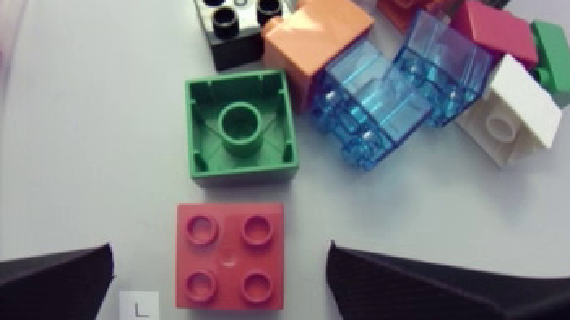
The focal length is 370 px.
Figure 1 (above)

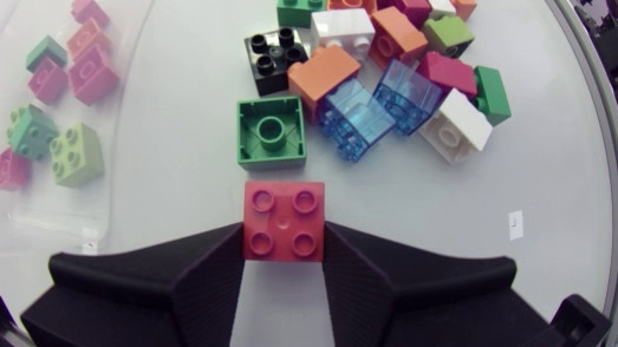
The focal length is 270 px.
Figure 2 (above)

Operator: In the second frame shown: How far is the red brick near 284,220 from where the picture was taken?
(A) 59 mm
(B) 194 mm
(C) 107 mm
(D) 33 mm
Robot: C
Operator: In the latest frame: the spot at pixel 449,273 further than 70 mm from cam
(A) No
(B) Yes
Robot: A
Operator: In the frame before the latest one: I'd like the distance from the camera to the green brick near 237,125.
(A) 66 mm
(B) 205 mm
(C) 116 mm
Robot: C
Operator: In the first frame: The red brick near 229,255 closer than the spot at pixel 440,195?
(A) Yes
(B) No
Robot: A
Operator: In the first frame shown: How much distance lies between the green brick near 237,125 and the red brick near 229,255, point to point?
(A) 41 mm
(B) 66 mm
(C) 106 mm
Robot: A
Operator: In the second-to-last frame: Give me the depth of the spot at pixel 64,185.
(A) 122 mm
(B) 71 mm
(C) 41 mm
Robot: A
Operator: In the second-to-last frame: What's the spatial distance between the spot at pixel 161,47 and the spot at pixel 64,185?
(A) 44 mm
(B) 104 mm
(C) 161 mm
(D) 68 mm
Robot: D
